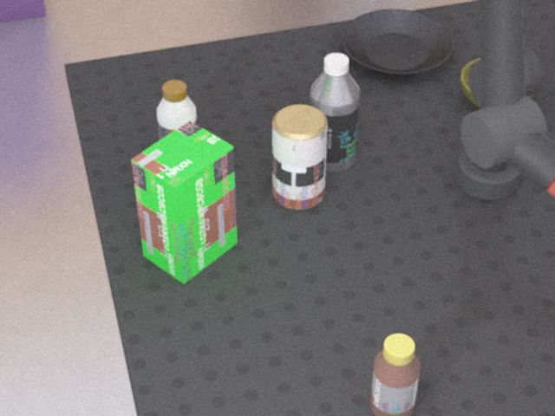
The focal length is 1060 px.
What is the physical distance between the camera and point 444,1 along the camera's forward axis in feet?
9.619

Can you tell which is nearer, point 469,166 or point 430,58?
point 469,166

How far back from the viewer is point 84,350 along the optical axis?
6.707 ft

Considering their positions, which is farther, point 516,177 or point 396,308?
point 516,177

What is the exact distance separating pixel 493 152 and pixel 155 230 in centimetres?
39.6

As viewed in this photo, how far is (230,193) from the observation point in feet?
4.015

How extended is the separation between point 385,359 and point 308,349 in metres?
0.137

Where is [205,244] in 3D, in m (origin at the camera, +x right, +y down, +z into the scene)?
(-0.084, 0.043, 1.234)

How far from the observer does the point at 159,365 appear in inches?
45.44

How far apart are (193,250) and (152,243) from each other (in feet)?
0.178

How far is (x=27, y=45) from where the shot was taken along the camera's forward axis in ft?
9.126

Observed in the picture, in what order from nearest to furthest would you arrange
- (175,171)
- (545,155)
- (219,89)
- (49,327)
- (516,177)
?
(545,155) → (175,171) → (516,177) → (219,89) → (49,327)

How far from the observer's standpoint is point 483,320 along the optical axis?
120.0cm

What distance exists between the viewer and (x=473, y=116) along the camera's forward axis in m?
1.077

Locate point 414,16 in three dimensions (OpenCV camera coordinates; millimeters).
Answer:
(207, -290, 1610)

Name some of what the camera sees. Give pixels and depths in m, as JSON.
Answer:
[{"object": "box", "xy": [186, 200], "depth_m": 1.162}]

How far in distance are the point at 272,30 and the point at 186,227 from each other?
1718mm

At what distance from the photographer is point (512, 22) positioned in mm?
1108
